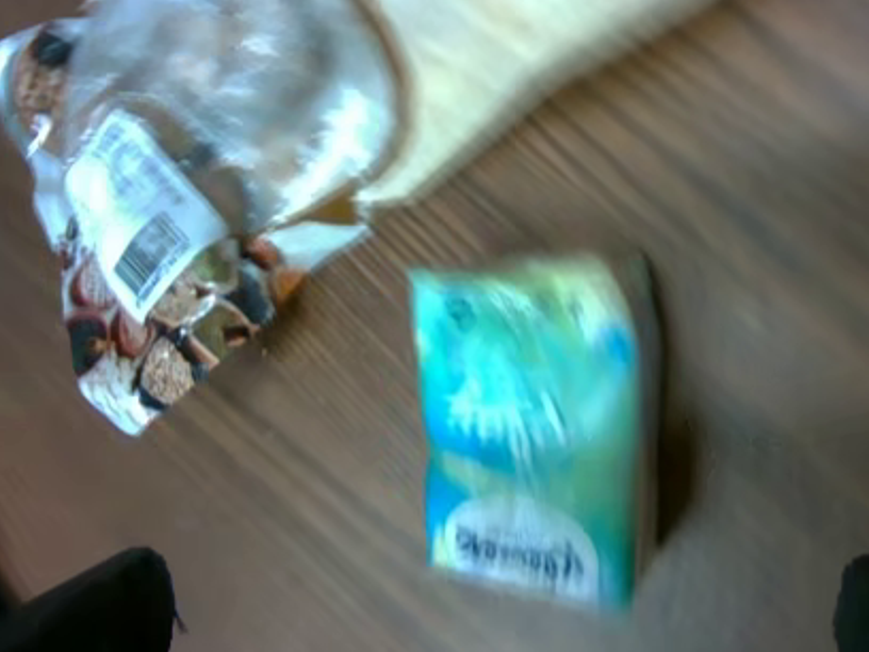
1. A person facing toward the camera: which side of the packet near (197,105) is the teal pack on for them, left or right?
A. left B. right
A
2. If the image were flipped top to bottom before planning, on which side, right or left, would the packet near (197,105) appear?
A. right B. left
B
